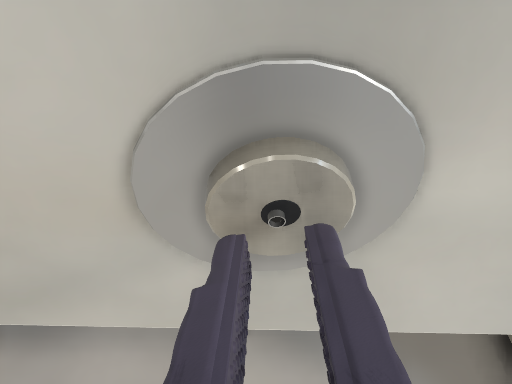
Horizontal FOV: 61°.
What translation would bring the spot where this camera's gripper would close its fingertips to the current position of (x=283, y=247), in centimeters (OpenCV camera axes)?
(0.4, 0.2, 2.3)

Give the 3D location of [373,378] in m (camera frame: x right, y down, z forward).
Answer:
(0.023, 0.036, 0.084)

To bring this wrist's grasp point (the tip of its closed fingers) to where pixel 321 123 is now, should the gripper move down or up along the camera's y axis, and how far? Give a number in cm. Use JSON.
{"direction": "up", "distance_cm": 4.7}

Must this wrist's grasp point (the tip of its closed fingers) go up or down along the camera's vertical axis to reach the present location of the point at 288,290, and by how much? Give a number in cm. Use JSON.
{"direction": "down", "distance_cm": 3.3}

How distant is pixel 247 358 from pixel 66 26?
0.353 m

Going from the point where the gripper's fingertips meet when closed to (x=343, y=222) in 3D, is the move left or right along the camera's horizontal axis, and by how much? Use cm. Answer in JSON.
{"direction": "right", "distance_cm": 2.8}

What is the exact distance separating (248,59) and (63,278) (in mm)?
155

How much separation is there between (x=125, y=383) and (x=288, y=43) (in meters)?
0.348

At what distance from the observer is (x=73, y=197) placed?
182 millimetres

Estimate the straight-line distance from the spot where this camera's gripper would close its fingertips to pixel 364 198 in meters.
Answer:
0.048

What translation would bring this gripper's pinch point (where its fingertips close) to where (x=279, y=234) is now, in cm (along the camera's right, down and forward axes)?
(0.2, -0.4, 1.6)

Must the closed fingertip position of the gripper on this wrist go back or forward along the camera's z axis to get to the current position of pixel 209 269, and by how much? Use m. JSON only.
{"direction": "forward", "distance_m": 0.059}

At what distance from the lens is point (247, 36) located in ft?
0.443

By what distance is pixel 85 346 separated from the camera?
1.308 ft

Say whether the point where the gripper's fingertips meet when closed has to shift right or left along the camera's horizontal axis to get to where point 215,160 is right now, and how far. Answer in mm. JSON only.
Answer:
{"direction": "left", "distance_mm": 24}

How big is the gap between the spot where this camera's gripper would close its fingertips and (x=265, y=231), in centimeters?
1.6

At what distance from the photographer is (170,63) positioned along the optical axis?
140mm

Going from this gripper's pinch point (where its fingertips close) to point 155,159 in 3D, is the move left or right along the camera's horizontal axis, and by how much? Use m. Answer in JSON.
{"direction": "left", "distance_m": 0.046}

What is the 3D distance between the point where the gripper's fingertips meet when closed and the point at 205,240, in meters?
0.048

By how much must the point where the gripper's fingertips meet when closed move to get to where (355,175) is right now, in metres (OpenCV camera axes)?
(0.032, -0.029, 0.010)
